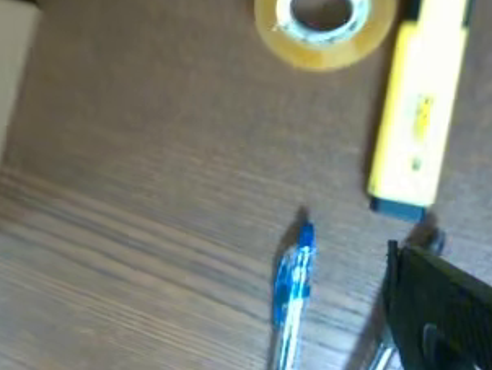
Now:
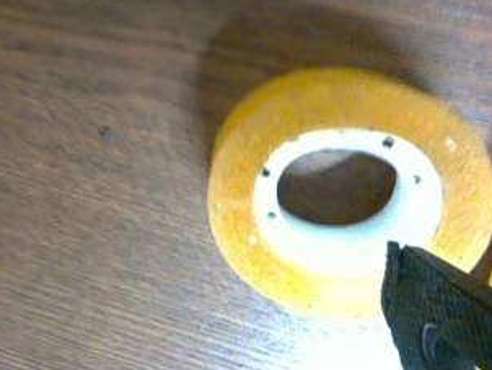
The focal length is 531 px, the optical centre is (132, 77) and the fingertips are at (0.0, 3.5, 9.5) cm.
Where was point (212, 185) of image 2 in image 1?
[255, 4]
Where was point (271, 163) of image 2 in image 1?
out of view
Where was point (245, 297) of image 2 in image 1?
[269, 63]
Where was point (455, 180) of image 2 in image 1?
out of view
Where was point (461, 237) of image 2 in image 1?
[379, 23]
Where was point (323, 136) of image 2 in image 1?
out of view
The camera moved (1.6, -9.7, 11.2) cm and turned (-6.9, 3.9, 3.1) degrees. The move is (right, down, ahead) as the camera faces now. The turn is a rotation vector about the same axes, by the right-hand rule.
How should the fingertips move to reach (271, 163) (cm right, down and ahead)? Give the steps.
In image 1: out of view, so can't triangulate
Depth by eye ≈ 11.3 cm
Right of the camera = (x − centre x) × depth ÷ focal length = (271 − 132) × 11.3 ÷ 531 = 3.0 cm
Down from the camera = (y − centre y) × depth ÷ focal length = (163 − 77) × 11.3 ÷ 531 = 1.8 cm
From the fingertips = (right, down, depth) − fingertips = (3.0, 1.8, 11.3) − (0.0, 3.5, 9.5) = (3.0, -1.7, 1.8) cm
Between the fingers? no
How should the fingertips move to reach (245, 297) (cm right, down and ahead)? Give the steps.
In image 1: (269, 63)
Lens distortion: small
Without the rotation = (269, 63) rotated by (6.9, -3.9, -3.1) degrees = (230, -7)
Disparity in y = -7 − 297 = -304 px
Pixels from centre = -7 − 77 = -84 px
Depth = (focal length × move down − pixels from centre × move ahead) ÷ disparity = (531 × (-9.7) − (-84) × 11.2) ÷ (-304) = (-5150.7 − (-940.8)) ÷ (-304) = -4209.9 ÷ (-304) = 13.8 cm
Right of the camera = (x − centre x) × depth ÷ focal length = (245 − 132) × 13.8 ÷ 531 = 2.9 cm
Down from the camera = (y − centre y) × depth ÷ focal length = (297 − 77) × 13.8 ÷ 531 = 5.7 cm
From the fingertips = (right, down, depth) − fingertips = (2.9, 5.7, 13.8) − (0.0, 3.5, 9.5) = (2.9, 2.2, 4.3) cm
Between the fingers? no
